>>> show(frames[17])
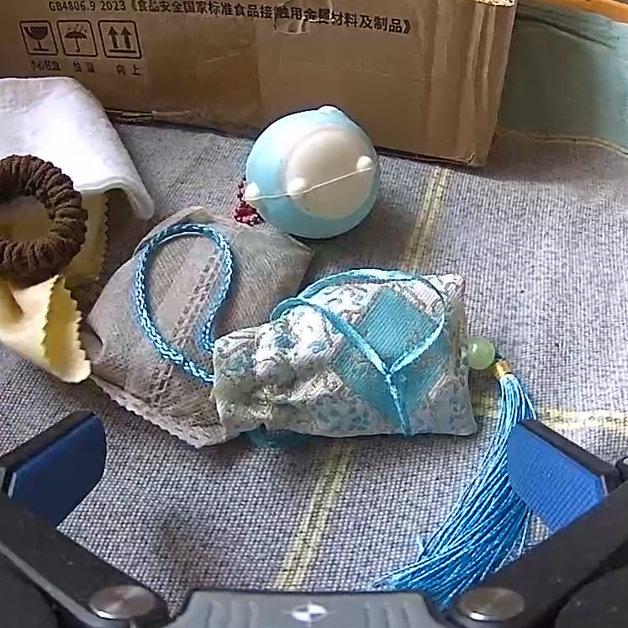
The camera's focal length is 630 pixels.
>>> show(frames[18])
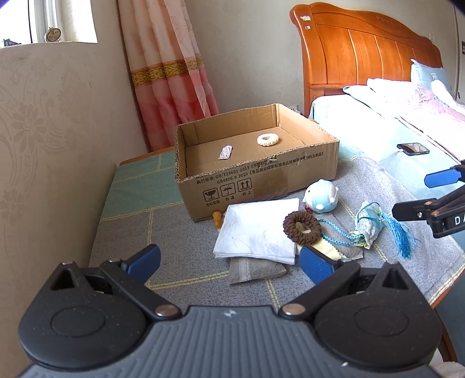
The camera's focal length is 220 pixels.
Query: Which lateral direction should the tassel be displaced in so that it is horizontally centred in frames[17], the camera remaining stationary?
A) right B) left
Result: B
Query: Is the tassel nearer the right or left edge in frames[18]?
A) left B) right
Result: B
